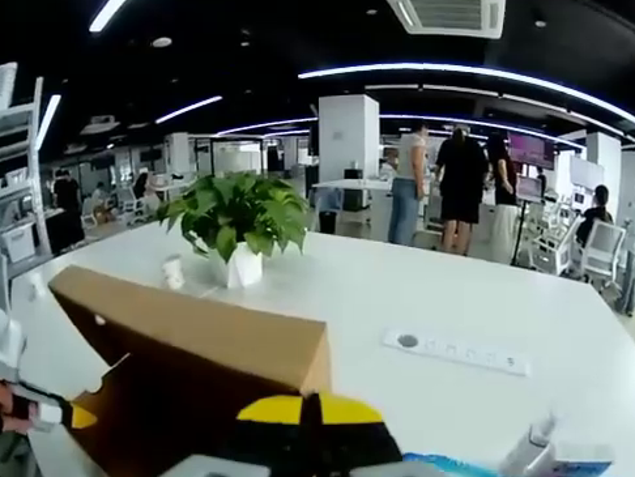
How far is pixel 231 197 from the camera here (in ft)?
1.948

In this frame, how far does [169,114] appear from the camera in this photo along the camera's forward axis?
16.136 ft

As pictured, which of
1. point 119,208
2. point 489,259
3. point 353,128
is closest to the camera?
point 489,259

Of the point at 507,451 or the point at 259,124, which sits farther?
the point at 259,124

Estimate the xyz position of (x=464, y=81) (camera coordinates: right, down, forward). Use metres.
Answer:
(2.731, -2.995, 3.999)

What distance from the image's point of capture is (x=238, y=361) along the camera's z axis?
0.392 feet

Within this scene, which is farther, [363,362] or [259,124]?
[259,124]

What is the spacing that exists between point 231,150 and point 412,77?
13.810 ft

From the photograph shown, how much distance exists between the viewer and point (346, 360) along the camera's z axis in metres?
0.431

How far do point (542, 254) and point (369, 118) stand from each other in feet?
14.063

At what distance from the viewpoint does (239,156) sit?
601.2 cm

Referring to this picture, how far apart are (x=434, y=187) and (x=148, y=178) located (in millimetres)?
5078

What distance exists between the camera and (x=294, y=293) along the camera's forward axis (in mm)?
670

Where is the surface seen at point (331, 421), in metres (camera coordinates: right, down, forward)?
(0.005, 0.063, 0.080)

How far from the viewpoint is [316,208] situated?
4.337 m

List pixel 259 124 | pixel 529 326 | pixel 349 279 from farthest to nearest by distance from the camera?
pixel 259 124 → pixel 349 279 → pixel 529 326

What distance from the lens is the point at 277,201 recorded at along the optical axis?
64.8 centimetres

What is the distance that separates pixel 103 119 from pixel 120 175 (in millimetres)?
1389

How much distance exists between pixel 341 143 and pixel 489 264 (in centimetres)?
508.1

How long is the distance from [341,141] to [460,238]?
3.656 m

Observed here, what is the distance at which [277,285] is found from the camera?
70.8cm

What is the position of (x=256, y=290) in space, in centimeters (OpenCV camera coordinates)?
(-15.5, 13.3, 68.2)

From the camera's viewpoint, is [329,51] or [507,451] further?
[329,51]
